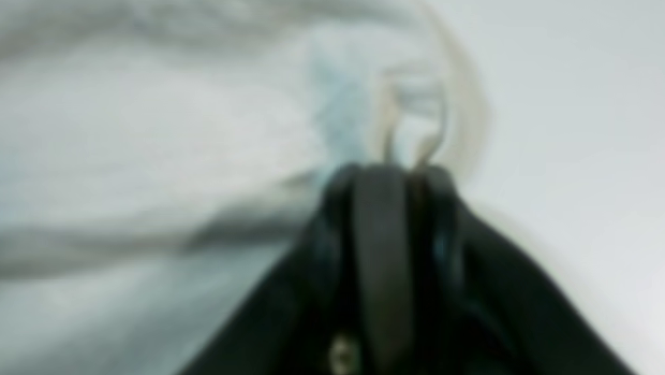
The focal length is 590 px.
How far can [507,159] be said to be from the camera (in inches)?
4.79

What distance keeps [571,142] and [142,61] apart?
91 mm

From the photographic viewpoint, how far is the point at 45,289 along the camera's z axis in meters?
0.119

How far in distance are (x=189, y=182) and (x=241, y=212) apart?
0.012m

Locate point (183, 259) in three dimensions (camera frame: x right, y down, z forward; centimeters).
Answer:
(-2.8, 1.4, 11.7)

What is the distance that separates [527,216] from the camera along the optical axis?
119 millimetres

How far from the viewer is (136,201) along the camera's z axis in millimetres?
118

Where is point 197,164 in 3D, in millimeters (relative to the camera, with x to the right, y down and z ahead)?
(-25, -4, 120)

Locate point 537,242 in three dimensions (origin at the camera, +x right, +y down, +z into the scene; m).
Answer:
(0.043, 0.011, 0.117)

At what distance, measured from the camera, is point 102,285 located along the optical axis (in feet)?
0.387

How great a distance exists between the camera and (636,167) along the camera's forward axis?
11.9 cm

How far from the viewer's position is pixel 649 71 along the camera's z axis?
0.407 ft

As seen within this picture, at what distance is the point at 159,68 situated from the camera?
13.0 centimetres

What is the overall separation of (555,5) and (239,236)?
0.275 ft

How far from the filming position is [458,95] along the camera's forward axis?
0.124 m
